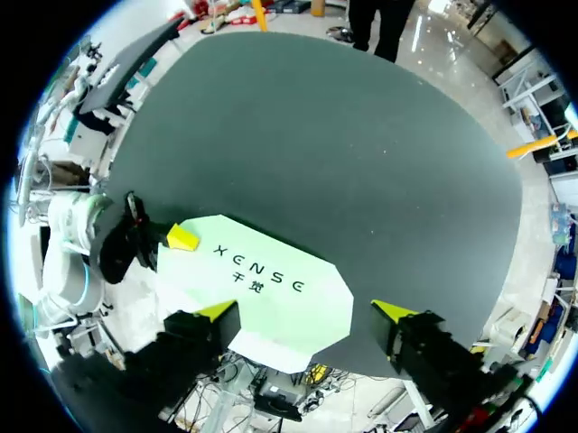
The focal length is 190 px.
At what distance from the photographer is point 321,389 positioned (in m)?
1.075

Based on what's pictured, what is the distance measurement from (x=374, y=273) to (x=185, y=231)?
301mm

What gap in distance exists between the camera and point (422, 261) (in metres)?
0.296

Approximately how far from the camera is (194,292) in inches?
6.94

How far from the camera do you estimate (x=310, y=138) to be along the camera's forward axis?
0.307m

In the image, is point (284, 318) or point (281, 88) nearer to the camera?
point (284, 318)

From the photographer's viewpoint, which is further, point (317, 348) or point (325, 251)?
point (325, 251)

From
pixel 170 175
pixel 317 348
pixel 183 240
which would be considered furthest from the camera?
pixel 170 175

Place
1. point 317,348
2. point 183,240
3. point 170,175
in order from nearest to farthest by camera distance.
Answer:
point 317,348
point 183,240
point 170,175

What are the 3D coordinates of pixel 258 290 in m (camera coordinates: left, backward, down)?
(0.049, -0.205, 0.067)

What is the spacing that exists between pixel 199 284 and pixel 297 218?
184mm

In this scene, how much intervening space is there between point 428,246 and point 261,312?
30.5 centimetres

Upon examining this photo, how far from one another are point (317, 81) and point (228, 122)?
0.202 meters

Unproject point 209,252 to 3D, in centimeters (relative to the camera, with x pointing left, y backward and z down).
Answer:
(12.1, -22.7, 2.8)

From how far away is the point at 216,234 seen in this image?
25.7 centimetres

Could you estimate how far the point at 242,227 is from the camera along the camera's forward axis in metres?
0.291

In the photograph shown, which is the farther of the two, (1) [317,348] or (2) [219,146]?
(2) [219,146]

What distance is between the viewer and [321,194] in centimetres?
30.7

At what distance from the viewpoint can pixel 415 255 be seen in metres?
0.297

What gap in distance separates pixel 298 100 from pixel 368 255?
12.58 inches

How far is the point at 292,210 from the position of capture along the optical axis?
311 millimetres

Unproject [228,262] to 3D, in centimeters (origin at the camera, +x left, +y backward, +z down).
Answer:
(9.4, -22.5, 3.9)

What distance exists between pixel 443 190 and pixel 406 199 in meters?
0.096
